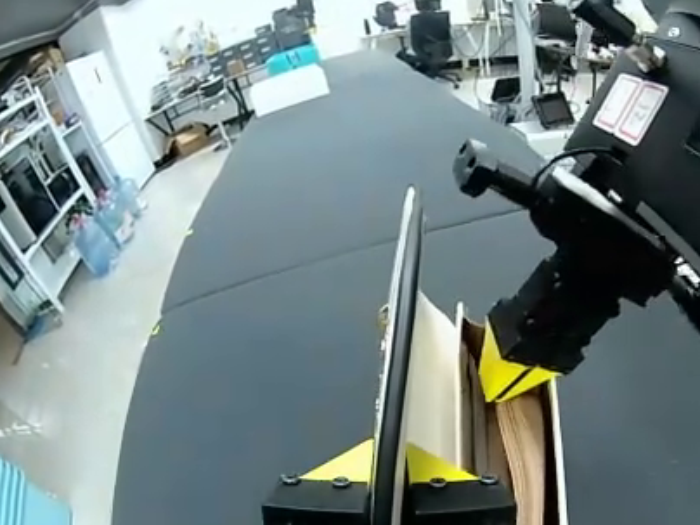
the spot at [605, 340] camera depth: 11.6 in
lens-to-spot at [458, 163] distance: 4.5 in
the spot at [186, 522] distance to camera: 10.3 in
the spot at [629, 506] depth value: 6.8 in
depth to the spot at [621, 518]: 6.6 in
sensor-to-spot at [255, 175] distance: 33.0 in
